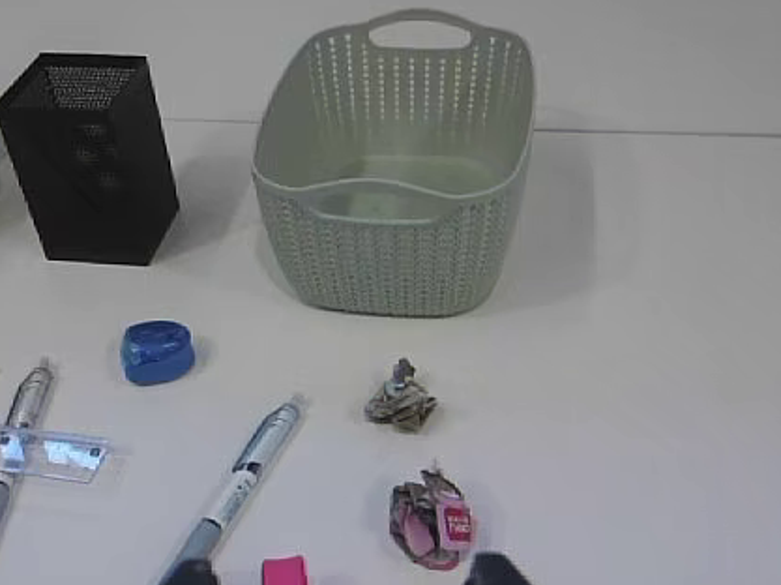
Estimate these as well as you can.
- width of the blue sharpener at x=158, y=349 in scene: 3.9 centimeters
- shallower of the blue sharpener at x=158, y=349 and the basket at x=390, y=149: the blue sharpener
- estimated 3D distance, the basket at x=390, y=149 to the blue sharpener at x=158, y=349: 26.3 centimeters
